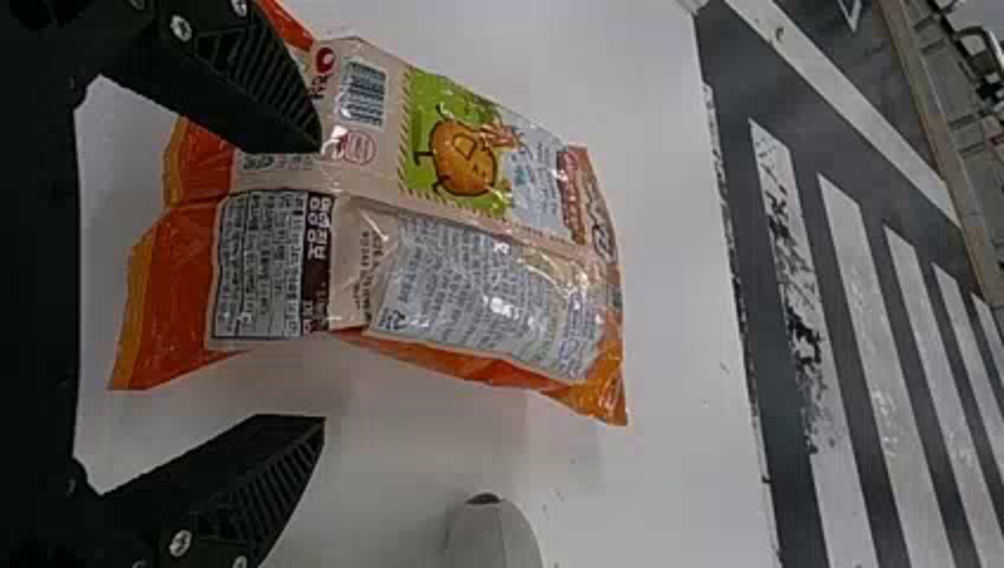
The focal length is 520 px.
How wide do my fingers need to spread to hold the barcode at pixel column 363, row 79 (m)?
~0.016 meters
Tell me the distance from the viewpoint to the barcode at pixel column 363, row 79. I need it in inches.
~8.3 inches
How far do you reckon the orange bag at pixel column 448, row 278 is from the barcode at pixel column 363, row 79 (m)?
~0.090 meters
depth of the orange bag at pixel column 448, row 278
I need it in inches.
~8.1 inches
